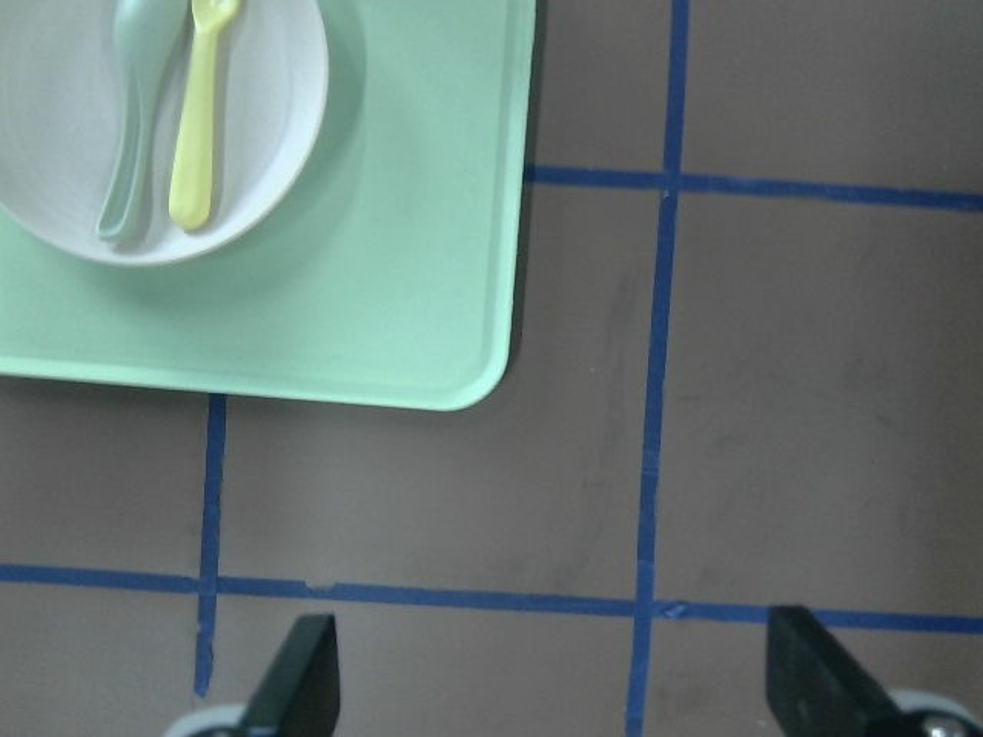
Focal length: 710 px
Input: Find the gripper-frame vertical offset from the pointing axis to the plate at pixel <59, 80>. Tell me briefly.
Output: It's 0.191 m up.
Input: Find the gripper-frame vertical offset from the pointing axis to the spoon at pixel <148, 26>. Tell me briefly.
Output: It's 0.216 m up.
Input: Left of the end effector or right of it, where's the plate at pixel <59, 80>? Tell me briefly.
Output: I'm going with left.
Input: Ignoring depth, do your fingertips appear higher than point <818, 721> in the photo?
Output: Yes.
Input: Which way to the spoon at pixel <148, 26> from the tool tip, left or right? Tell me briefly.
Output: The spoon at pixel <148, 26>? left.
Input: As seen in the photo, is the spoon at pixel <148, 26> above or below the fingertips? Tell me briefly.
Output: In the photo, the spoon at pixel <148, 26> is above the fingertips.
